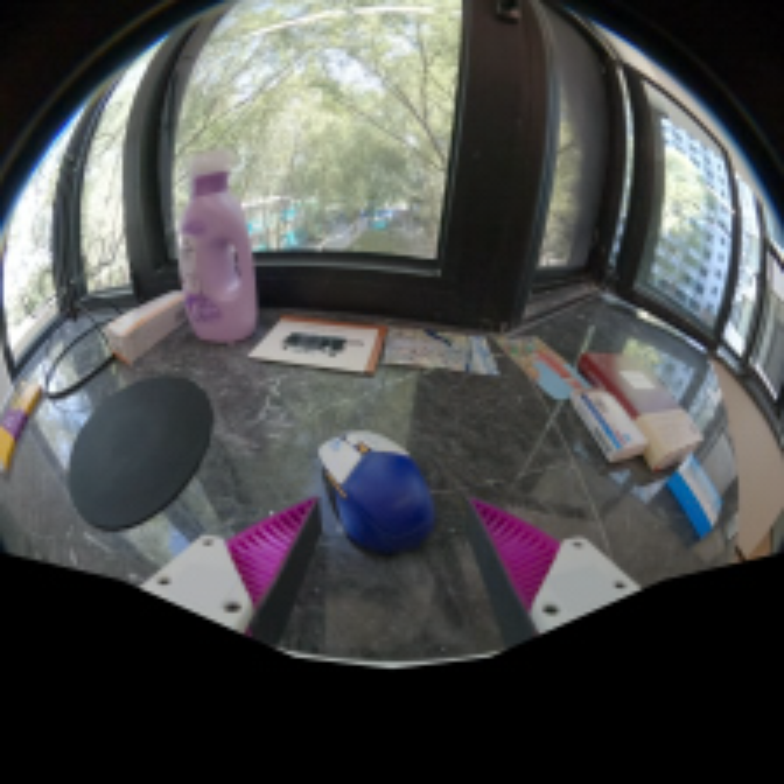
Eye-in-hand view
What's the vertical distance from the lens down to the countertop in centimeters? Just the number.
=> 20.8
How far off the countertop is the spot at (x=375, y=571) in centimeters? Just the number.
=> 0.0
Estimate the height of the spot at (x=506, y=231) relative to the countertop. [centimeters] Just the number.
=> 16.7
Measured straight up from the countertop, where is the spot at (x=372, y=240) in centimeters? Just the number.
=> 11.5
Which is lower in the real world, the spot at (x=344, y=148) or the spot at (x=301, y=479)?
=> spot at (x=301, y=479)
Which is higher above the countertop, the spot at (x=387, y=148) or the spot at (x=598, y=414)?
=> spot at (x=387, y=148)
